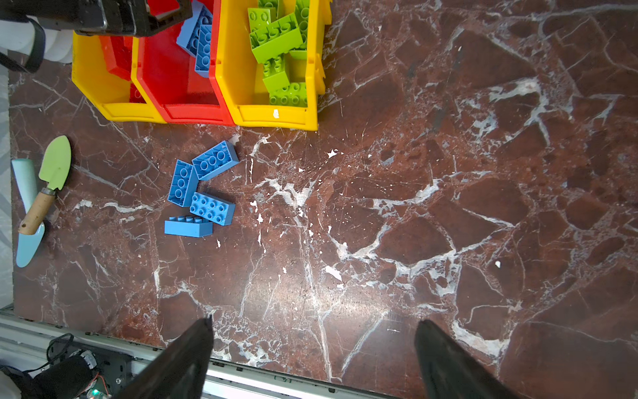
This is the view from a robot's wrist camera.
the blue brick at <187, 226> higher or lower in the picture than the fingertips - Higher.
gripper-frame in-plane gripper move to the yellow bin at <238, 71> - 9.1 centimetres left and 9.7 centimetres up.
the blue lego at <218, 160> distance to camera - 34.2 centimetres.
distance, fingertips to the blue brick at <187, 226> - 30.9 centimetres.
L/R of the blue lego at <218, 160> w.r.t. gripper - Left.
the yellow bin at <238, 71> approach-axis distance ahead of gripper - 27.6 centimetres.
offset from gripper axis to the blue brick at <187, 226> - 18.3 centimetres left and 9.8 centimetres down.
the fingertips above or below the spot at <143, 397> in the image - Above.
